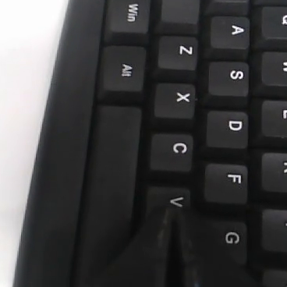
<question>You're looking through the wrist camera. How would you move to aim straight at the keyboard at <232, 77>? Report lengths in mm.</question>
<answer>Right: 22 millimetres and up: 49 millimetres.</answer>
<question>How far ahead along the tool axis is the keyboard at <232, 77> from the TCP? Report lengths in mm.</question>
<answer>~39 millimetres.</answer>
